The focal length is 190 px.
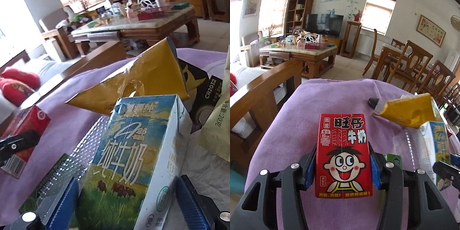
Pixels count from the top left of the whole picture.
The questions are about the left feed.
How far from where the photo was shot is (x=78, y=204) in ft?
0.34

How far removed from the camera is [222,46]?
5.693 feet

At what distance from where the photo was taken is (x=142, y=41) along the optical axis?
1833 millimetres

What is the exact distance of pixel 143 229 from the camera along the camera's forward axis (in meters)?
0.09

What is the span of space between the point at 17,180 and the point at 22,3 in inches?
138.90

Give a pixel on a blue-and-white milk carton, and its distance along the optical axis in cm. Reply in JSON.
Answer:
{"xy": [128, 175], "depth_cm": 9.7}

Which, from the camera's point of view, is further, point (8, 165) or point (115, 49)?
point (115, 49)

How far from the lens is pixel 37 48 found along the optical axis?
300.5 centimetres

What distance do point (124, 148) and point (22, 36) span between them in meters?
3.45

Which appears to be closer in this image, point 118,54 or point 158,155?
point 158,155

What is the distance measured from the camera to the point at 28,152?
0.582 ft

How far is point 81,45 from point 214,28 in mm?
1885

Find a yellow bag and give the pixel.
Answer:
(139, 84)

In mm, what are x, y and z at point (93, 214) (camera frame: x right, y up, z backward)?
(-13, -55, -93)

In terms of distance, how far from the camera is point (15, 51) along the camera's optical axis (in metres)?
2.77

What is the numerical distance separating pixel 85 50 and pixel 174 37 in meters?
1.24

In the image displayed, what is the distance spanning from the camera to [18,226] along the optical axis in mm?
61

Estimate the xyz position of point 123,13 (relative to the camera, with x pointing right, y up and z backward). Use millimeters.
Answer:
(84, 1225, -2018)

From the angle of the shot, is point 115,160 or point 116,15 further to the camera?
point 116,15
